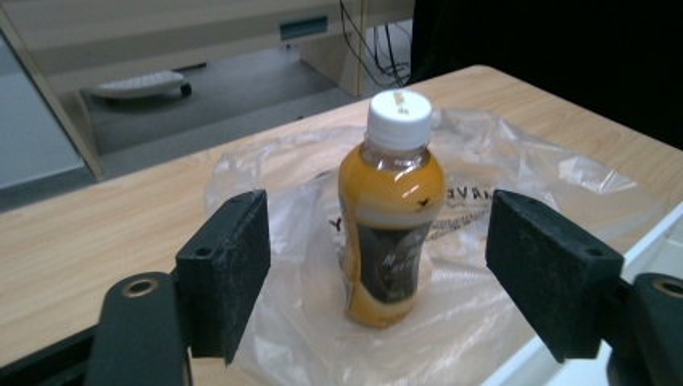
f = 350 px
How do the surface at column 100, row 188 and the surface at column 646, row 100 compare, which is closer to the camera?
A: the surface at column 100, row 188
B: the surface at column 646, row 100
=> A
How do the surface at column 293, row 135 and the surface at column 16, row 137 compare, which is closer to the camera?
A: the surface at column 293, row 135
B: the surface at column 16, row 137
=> A
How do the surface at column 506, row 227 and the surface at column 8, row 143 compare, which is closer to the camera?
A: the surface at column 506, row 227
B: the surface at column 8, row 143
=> A
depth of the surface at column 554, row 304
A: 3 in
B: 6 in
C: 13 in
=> A
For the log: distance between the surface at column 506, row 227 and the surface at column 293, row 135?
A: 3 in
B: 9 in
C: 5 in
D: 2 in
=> B
